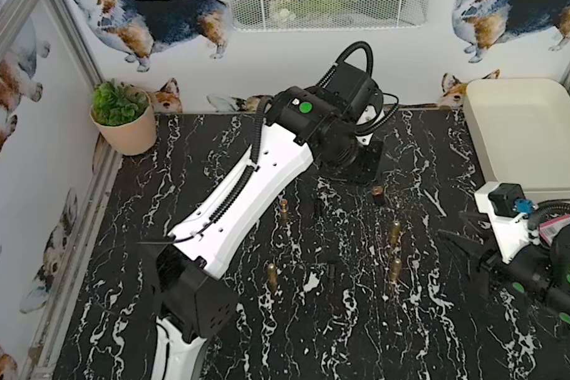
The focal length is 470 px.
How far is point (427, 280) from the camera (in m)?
0.936
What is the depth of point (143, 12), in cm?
103.8
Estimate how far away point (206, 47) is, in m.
1.123
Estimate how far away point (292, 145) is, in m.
0.533
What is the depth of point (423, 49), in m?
1.137
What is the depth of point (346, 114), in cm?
62.9
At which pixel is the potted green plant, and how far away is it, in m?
(123, 112), 1.055 m
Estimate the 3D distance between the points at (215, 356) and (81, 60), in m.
0.731
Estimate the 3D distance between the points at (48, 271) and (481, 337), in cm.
87.6
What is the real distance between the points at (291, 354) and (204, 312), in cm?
39.8
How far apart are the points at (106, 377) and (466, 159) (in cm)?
87.8
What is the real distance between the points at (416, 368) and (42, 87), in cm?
90.5
